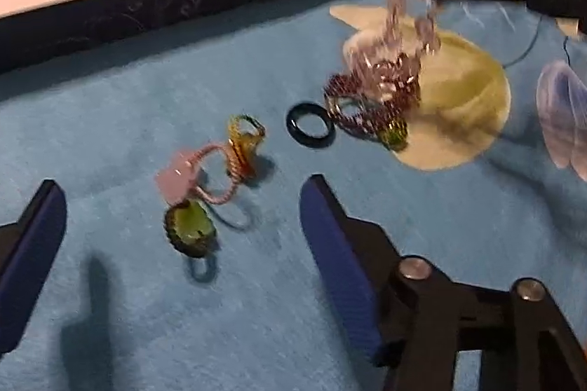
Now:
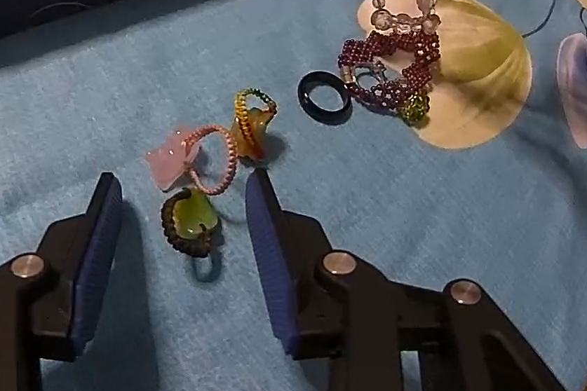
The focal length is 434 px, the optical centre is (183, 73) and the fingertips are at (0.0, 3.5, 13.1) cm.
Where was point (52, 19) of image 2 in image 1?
[66, 52]
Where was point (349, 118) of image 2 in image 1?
[332, 142]
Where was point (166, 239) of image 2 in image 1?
[169, 242]
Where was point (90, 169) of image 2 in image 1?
[100, 183]
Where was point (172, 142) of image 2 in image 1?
[177, 161]
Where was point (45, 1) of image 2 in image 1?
[60, 36]
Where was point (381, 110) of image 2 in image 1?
[363, 136]
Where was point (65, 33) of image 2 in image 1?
[78, 65]
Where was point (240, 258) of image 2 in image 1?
[232, 260]
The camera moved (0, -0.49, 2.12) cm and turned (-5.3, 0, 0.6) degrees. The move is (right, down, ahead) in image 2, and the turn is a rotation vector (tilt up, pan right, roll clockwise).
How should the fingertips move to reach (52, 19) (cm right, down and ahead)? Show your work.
Match in image 1: (66, 52)
Lens distortion: too large to triangulate
Depth ≈ 17.8 cm
Right of the camera ≈ -5.6 cm
Down from the camera ≈ -2.3 cm
From the fingertips = (right, down, depth) - fingertips = (-5.6, -2.3, 17.8) - (0.0, 3.5, 13.1) = (-5.6, -5.8, 4.7) cm
Between the fingers? no
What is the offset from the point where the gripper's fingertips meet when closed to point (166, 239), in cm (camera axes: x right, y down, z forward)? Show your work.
Match in image 1: (169, 242)
Lens distortion: small
Corrected for the turn = (169, 242) rotated by (5.3, 0, -0.6) degrees = (171, 197)
Disparity in y = 197 - 239 = -42 px
Pixels from centre = 197 - 73 = 124 px
Depth = (focal length · move down - pixels from centre · move ahead) / disparity = (434 · (-0.49) - 124 · 2.12) / (-42) = (-212.66 - 262.88) / (-42) = -475.54 / (-42) = 11.3 cm
Right of the camera ≈ -0.5 cm
Down from the camera ≈ 4.6 cm
From the fingertips = (right, down, depth) - fingertips = (-0.5, 4.6, 11.3) - (0.0, 3.5, 13.1) = (-0.5, 1.1, -1.8) cm
Between the fingers? yes
